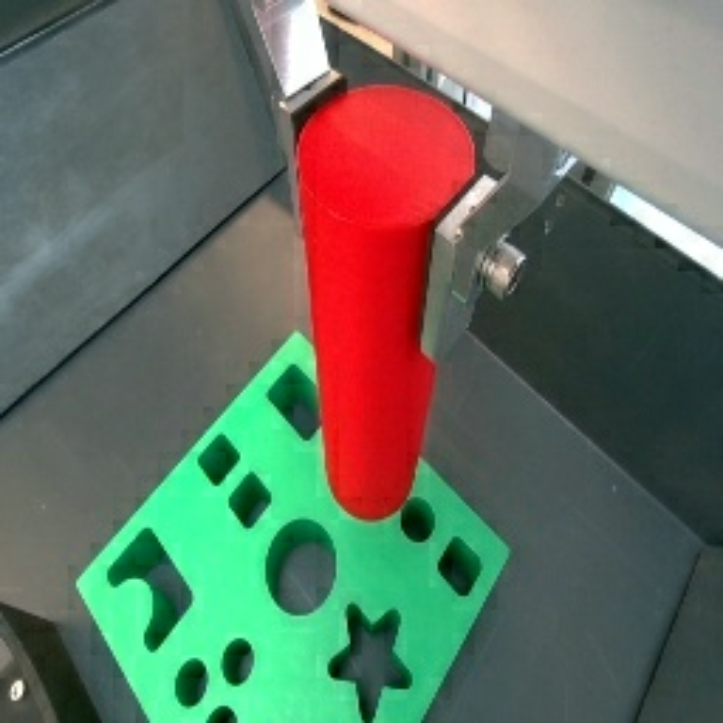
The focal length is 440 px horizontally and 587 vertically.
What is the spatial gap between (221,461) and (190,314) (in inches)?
5.99

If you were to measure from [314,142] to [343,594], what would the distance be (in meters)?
0.255

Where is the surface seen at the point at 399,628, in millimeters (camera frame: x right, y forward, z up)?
(34, 327, -149)

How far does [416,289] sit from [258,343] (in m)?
0.355

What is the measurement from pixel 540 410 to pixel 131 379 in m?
0.408

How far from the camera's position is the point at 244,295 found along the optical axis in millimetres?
488

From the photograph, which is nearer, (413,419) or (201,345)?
(413,419)

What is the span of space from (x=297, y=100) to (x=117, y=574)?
315 mm

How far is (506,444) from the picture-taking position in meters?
0.413

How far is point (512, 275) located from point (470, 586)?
28.3 centimetres

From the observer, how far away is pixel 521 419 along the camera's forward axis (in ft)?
1.389

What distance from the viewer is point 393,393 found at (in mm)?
155

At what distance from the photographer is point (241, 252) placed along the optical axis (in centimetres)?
51.3

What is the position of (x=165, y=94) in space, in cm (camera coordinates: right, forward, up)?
(-21.3, 49.4, 22.6)

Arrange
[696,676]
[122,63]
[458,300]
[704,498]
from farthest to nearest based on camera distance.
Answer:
[122,63], [704,498], [696,676], [458,300]

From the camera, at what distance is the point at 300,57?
129 mm

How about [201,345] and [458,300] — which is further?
[201,345]

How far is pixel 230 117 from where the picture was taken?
53.4 cm

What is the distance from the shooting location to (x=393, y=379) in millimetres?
150

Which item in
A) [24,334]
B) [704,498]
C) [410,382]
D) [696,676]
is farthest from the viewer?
[24,334]

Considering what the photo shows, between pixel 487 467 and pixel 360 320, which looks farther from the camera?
pixel 487 467

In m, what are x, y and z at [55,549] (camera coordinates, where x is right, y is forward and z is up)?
(-0.258, 0.377, -0.122)

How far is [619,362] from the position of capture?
35.8 centimetres
